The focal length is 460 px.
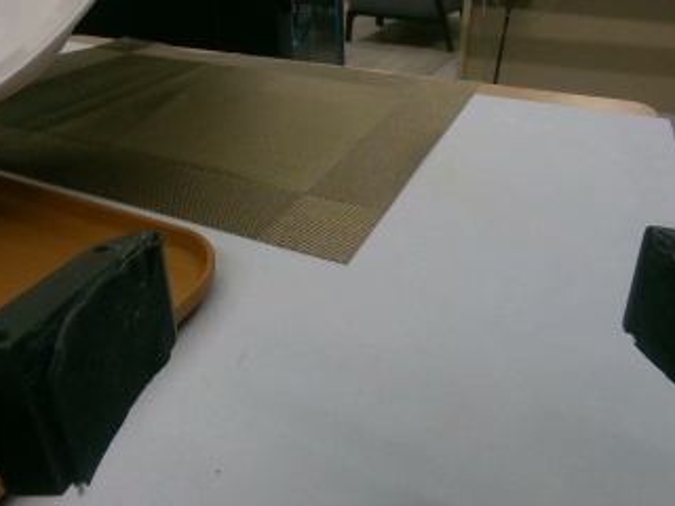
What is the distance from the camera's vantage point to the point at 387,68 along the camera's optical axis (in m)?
2.745

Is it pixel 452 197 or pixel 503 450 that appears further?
pixel 452 197

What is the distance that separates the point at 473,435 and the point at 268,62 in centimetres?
47.3

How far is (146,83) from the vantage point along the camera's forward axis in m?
0.460

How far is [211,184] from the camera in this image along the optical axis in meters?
0.290

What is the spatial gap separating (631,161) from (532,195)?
0.092 meters

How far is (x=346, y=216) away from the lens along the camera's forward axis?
25.4 centimetres

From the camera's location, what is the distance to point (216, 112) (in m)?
0.389

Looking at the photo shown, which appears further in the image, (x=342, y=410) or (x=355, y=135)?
(x=355, y=135)

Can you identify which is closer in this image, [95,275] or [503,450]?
[95,275]

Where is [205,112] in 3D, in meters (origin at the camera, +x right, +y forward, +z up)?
(-0.109, 0.390, 0.117)

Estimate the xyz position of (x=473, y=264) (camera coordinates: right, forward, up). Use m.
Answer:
(0.065, 0.216, -0.006)

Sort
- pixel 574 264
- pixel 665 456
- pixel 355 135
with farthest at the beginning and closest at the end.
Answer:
pixel 355 135, pixel 574 264, pixel 665 456

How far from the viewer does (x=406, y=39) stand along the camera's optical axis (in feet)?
11.044

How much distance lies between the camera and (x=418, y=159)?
30.7 centimetres

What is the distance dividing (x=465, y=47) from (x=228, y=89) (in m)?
1.197

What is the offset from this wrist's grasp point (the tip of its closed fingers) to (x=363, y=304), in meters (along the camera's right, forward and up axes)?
(-0.004, 0.086, -0.016)

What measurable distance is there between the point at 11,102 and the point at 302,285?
0.377m

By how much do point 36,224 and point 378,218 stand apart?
0.600 ft

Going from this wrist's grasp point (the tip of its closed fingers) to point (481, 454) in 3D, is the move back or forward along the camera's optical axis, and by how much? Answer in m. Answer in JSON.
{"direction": "forward", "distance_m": 0.029}

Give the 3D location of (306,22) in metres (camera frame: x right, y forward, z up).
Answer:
(-0.114, 1.752, 0.882)

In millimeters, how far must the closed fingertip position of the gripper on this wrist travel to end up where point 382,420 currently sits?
65

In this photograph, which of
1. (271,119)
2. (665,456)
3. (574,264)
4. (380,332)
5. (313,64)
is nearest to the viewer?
(665,456)

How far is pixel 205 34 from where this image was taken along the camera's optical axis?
1.375 m

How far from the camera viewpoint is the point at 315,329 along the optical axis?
0.188 m

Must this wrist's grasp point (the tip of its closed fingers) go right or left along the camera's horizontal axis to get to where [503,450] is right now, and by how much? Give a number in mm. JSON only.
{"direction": "right", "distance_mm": 36}

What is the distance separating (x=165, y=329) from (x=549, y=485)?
11.9cm
